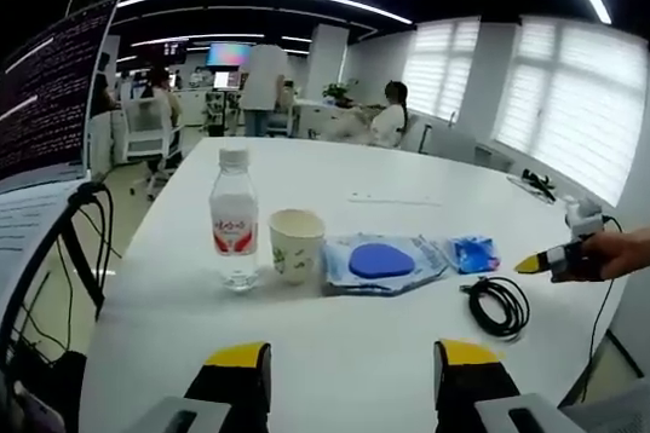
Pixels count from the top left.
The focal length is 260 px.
Query: If this photo is mirrored horizontally, which side of the blue tissue packet seen at 472,253 will the paper cup be on, right or left?
Result: right
Query: If the blue tissue packet seen at 472,253 were put where the paper cup is and the paper cup where the blue tissue packet seen at 472,253 is, would the paper cup be moving away from the camera?
Result: yes
Query: If a robot that mixes up left and right were told to grab the one on the right in this view, which of the paper cup or the blue tissue packet seen at 472,253 would it grab?
Result: the paper cup
